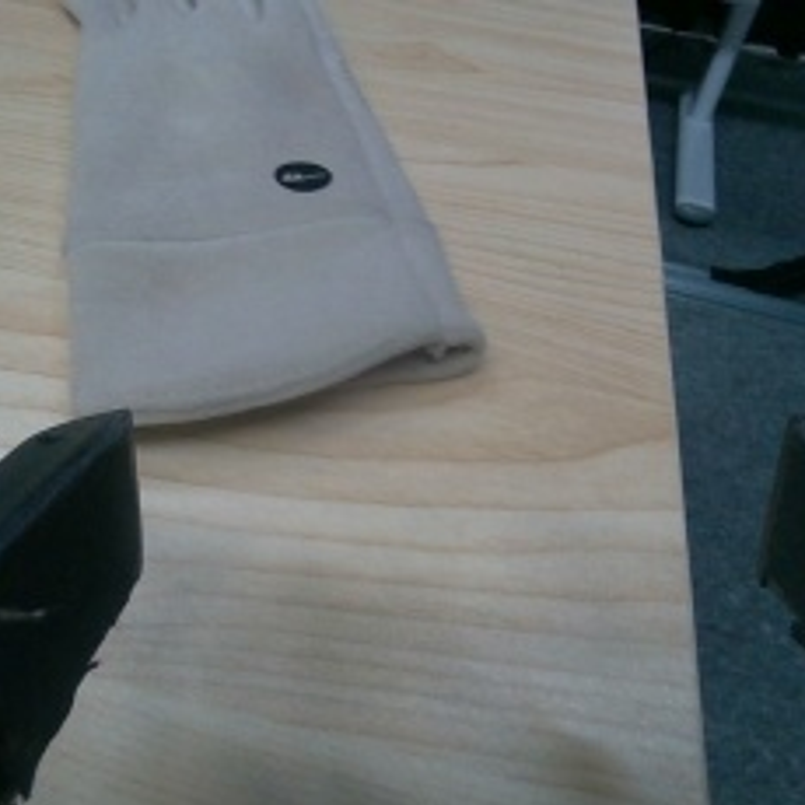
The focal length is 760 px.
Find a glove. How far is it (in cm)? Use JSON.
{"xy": [264, 288], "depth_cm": 16.6}
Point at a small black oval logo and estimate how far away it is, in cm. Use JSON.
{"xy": [306, 176], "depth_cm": 19.4}
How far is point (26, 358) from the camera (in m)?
0.16
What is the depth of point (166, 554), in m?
0.13
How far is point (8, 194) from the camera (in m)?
0.20
